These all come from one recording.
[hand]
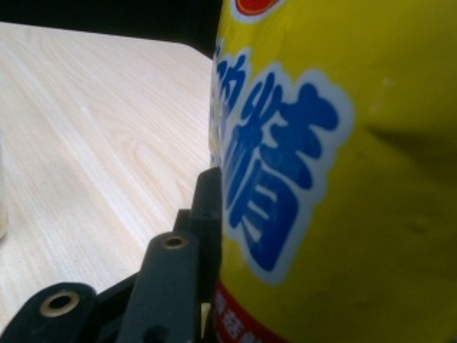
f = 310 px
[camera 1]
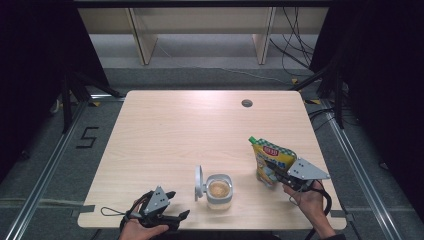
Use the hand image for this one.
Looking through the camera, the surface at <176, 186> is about 28.9 centimetres away.
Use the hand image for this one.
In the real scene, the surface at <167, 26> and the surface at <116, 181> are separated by 98.7 centimetres, point to point.
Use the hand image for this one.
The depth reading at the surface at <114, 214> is 23.5 centimetres.
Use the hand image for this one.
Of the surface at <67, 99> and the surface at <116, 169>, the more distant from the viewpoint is the surface at <67, 99>.
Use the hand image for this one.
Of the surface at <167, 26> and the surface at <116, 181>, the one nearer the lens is the surface at <116, 181>.
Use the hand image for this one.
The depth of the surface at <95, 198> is 24.3 centimetres.
